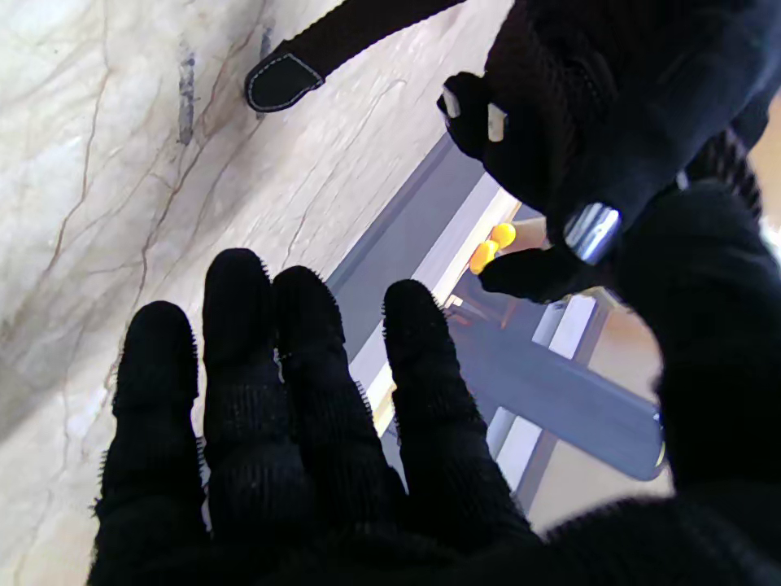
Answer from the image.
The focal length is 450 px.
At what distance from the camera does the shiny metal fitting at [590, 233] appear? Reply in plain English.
The camera is 0.127 m from the shiny metal fitting at [590, 233].

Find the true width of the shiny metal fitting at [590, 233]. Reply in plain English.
Around 0.014 m across.

